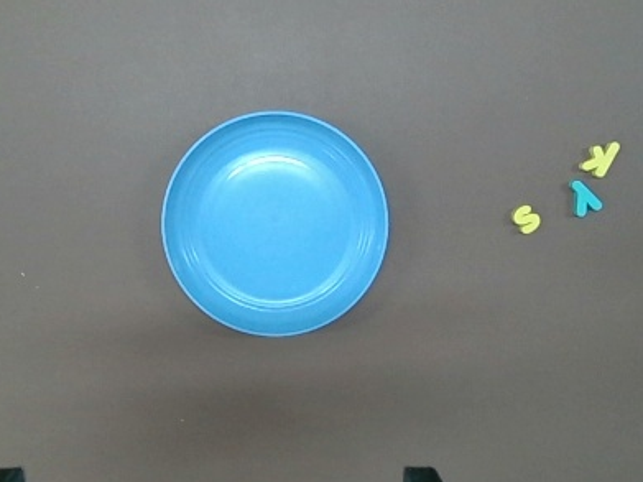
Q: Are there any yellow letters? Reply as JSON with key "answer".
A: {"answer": "yes"}
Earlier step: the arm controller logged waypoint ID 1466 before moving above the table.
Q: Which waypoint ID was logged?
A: Waypoint ID 1466.
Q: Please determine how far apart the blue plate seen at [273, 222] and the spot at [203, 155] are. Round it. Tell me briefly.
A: ~0.09 metres
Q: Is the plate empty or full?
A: The plate is empty.
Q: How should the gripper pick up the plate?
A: Pinch it gently by the rim.
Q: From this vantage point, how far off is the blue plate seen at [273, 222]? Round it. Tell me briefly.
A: Looks like 0.57 metres.
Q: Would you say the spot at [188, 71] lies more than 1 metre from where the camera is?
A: no
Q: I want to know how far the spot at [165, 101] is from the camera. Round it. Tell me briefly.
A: Approximately 0.55 metres.
